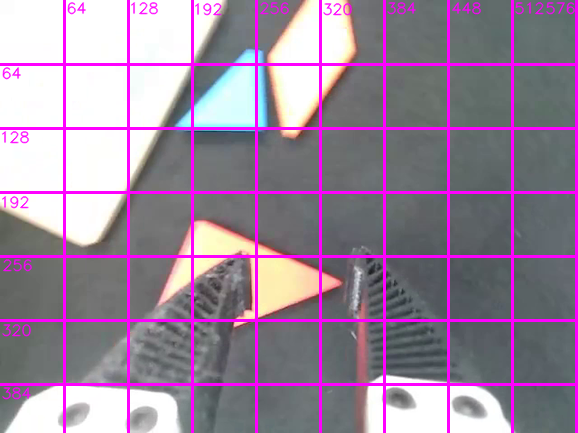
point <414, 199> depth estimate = 194 mm
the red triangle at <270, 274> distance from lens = 178 mm
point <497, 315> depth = 200 mm
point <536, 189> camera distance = 202 mm
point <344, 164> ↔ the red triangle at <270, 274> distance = 60 mm
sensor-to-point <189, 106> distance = 179 mm
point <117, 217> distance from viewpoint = 176 mm
